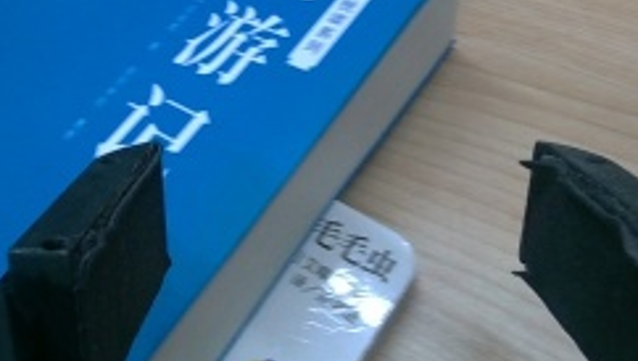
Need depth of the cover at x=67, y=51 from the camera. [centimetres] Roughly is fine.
About 15 cm.

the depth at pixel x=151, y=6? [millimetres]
About 159 mm.

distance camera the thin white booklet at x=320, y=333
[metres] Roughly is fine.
About 0.14 m.

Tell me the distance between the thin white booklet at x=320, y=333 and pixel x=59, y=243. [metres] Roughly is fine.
About 0.08 m.

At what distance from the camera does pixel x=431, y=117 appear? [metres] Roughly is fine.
About 0.18 m.

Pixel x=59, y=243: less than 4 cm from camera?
No.

